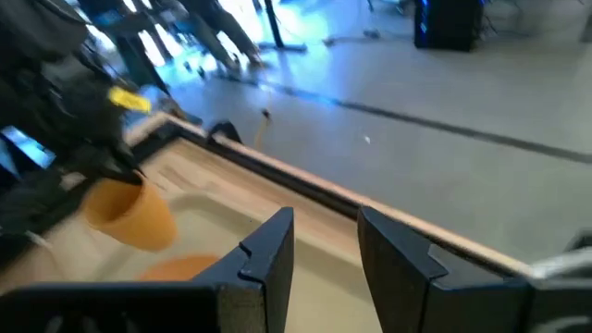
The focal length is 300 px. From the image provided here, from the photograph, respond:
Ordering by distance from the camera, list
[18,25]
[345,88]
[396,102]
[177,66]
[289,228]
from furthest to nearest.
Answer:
1. [177,66]
2. [345,88]
3. [396,102]
4. [18,25]
5. [289,228]

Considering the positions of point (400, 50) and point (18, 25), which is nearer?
point (18, 25)

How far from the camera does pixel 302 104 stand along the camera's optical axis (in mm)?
2420

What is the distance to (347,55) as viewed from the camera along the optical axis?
2886 mm

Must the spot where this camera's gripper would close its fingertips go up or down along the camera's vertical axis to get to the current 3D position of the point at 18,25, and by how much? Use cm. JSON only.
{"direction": "up", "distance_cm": 12.3}

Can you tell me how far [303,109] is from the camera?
7.766ft

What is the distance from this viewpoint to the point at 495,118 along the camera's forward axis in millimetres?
1823

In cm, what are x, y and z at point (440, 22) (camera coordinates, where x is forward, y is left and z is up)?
(241.9, -112.8, 117.7)

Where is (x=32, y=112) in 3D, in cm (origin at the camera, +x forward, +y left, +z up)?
(27.4, 24.6, 5.1)

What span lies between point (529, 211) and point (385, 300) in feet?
5.28

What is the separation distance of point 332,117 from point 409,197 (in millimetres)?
903

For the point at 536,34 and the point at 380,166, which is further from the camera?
the point at 536,34

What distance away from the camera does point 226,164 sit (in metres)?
0.58

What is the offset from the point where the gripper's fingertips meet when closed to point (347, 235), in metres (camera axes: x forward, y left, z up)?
(0.296, -0.051, -0.072)

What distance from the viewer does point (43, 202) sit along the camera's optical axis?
10.84 inches

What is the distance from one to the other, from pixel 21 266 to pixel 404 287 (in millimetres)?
657

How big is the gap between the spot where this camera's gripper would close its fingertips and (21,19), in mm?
278

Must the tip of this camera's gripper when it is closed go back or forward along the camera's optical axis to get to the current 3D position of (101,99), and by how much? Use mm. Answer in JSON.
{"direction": "forward", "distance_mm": 175}

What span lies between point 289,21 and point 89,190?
3660 mm

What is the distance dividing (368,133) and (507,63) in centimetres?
122.5

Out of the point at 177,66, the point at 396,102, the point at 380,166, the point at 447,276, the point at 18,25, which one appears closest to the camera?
the point at 447,276

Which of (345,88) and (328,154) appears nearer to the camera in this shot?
(328,154)

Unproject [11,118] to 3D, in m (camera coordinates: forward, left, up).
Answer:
(0.275, 0.267, 0.046)

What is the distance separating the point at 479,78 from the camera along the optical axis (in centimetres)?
215.7

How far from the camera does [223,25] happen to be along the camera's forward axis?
2.91 m

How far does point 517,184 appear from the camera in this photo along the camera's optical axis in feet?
4.76

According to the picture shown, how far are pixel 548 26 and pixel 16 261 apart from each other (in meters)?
3.40
